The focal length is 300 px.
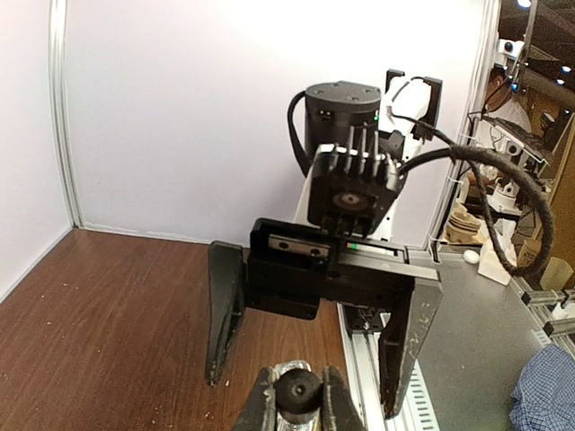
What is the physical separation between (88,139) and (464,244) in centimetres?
110.2

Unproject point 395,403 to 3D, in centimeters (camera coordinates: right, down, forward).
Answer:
(5.3, 9.4, 13.4)

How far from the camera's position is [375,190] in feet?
0.39

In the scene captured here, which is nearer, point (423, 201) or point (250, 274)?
point (250, 274)

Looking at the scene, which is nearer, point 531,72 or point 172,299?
point 172,299

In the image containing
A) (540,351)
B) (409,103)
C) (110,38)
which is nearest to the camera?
(409,103)

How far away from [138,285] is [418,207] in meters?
0.68

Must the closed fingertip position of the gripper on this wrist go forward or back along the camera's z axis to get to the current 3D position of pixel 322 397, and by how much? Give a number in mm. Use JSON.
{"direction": "back", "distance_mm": 17}

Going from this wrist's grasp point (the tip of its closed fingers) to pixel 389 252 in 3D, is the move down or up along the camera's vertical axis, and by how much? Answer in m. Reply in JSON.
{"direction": "up", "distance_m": 0.035}

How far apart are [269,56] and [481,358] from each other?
727 mm

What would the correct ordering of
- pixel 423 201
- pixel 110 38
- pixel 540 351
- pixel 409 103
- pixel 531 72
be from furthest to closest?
pixel 531 72 > pixel 423 201 > pixel 110 38 > pixel 540 351 > pixel 409 103

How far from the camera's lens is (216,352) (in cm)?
14.4

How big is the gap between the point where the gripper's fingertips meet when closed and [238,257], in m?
0.09

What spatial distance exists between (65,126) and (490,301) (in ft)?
3.79

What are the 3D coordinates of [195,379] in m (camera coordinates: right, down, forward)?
(-0.149, 0.230, 0.394)

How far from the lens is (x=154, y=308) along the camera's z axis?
1.654 feet

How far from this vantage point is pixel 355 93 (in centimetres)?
20.8

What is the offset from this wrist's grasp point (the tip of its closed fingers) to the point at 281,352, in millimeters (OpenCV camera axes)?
(-24, 155, 370)

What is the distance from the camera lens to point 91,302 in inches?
19.02

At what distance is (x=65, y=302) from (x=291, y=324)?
0.45 meters

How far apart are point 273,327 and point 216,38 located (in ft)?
1.92

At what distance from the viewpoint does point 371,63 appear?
0.56m

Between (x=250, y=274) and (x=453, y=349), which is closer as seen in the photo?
(x=250, y=274)

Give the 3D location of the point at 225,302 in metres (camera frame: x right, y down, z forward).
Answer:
(-0.037, 0.041, 0.155)

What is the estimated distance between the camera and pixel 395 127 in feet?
1.08

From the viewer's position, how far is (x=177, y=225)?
0.74 meters

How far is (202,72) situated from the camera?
57.2 centimetres
